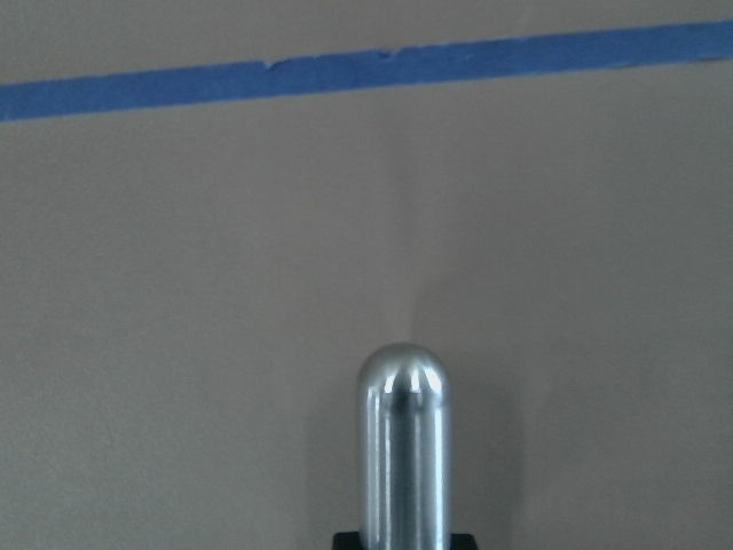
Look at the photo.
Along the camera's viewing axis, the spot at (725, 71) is 5.7 in out.
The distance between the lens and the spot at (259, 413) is 6.6 in.
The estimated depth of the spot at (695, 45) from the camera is 5.6 in.
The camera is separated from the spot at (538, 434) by 6.5 in.
